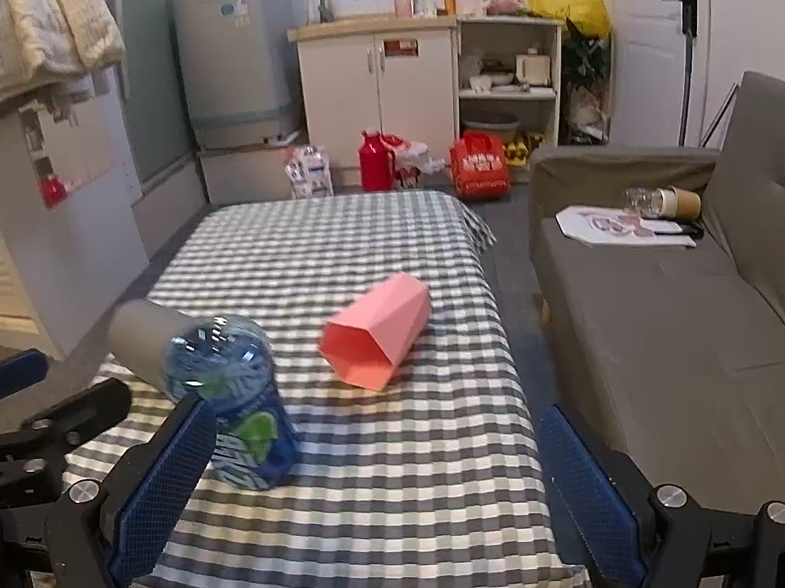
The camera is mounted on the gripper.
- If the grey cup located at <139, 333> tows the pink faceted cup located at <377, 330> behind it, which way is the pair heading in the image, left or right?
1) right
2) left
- 2
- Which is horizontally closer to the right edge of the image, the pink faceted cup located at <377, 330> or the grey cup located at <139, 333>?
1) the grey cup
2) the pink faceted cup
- 2
